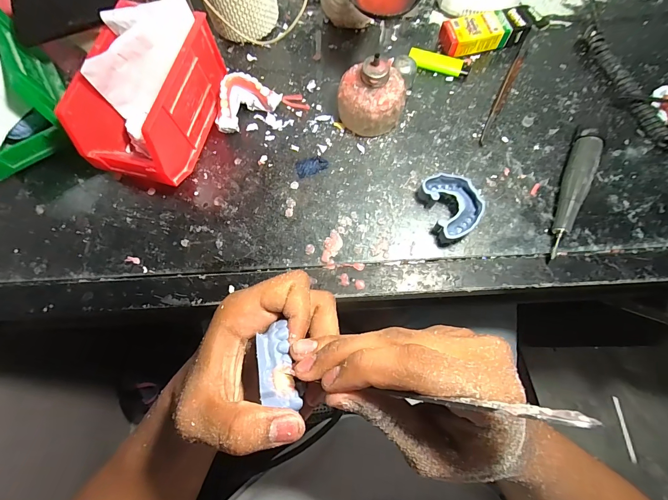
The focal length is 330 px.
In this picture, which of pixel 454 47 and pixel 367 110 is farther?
pixel 454 47

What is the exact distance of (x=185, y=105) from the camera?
356 mm

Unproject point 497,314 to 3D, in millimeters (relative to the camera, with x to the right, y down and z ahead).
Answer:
(257, 101, 513)

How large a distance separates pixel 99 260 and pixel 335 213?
0.263 metres

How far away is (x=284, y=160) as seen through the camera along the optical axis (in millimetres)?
386

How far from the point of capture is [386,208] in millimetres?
364

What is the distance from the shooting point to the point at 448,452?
17.0 centimetres

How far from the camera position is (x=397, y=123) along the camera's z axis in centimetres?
39.0

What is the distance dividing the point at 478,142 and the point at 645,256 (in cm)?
20.9

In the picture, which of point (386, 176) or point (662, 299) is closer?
point (386, 176)

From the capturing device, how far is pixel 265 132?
15.57 inches

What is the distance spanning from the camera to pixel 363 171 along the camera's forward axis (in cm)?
37.8

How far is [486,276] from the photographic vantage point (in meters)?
0.343

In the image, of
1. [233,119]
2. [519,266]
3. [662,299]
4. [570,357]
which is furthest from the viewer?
[570,357]

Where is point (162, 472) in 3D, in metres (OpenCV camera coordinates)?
(-0.130, 0.168, 0.247)

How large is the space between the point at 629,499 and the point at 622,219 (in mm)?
259

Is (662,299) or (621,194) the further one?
(662,299)

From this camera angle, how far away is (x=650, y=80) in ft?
1.312

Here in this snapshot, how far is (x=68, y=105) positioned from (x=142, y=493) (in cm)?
35.0

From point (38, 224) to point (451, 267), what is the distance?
1.516 ft

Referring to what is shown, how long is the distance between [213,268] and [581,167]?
0.404 metres

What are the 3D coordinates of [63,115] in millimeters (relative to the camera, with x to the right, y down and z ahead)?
(-259, -129, 313)

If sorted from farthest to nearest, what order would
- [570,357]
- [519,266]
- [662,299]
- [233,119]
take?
[570,357] → [662,299] → [233,119] → [519,266]
